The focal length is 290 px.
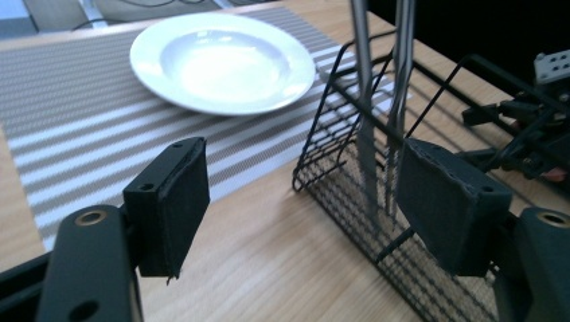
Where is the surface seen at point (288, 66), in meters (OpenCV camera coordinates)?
(0.006, -0.119, 0.366)

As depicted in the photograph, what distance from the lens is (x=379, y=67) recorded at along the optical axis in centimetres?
45.7

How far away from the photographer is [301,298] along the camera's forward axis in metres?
0.214

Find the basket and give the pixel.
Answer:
[350, 167]

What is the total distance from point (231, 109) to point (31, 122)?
189 millimetres

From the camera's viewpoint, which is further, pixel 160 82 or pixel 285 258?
pixel 160 82

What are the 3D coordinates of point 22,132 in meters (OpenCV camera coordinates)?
(-0.239, -0.026, 0.264)

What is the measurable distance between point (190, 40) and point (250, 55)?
8.0 centimetres

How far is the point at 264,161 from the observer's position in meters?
0.292

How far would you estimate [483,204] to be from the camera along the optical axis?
6.9cm

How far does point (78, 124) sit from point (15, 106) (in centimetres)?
6.4

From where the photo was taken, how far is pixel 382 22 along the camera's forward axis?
577 mm

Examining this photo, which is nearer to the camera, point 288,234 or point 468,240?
point 468,240

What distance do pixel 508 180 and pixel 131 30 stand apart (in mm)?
524

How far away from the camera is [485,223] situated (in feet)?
0.232

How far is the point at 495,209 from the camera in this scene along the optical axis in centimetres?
6.9

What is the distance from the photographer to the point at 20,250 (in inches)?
7.95

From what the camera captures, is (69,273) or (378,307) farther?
(378,307)
